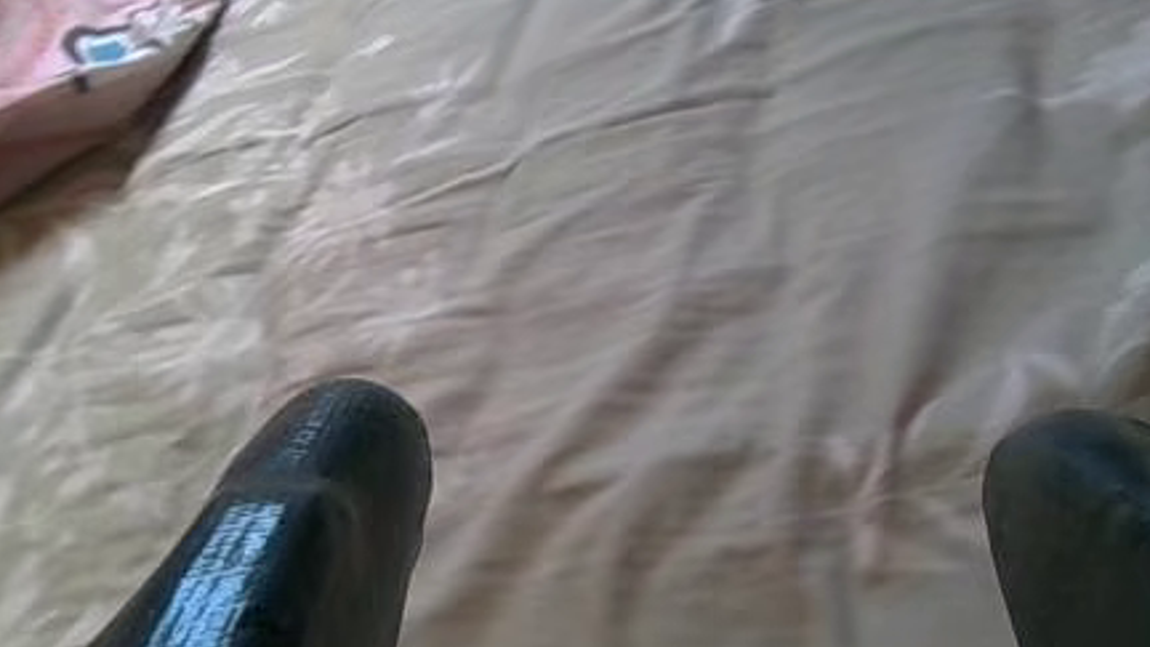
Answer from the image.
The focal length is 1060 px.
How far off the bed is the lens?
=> It's 36.4 cm up.
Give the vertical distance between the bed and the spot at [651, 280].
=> Its height is 0.0 cm.
